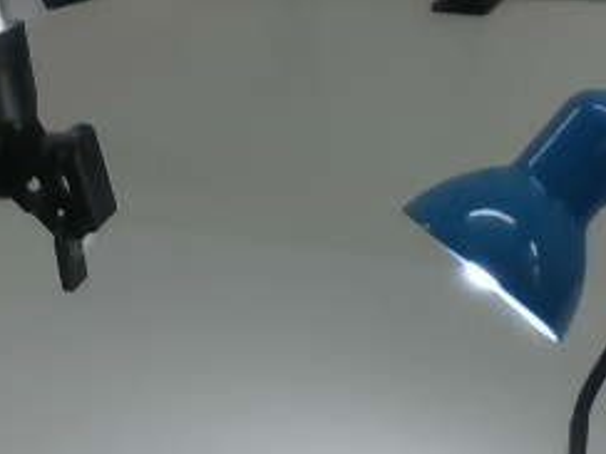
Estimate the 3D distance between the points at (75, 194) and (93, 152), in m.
0.027
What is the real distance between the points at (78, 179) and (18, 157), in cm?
3.9
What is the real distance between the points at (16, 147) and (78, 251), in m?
0.074
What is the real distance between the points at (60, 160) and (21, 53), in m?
0.063
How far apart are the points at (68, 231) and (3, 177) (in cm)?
4.9
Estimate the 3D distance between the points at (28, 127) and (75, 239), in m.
0.072
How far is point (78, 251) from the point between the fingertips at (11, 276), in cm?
6.2
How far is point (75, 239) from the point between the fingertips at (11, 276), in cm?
6.7
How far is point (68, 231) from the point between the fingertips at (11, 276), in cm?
7.2
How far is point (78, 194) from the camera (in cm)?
86.3
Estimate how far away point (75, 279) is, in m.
0.905
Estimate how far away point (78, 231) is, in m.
0.885
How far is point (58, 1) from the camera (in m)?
0.830
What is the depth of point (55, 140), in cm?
85.8
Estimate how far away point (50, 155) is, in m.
0.865
